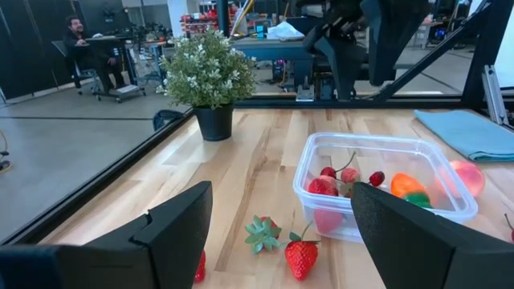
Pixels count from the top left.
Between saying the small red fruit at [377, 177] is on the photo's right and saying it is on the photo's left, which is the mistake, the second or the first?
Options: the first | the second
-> the second
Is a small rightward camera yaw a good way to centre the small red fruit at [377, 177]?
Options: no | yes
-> yes
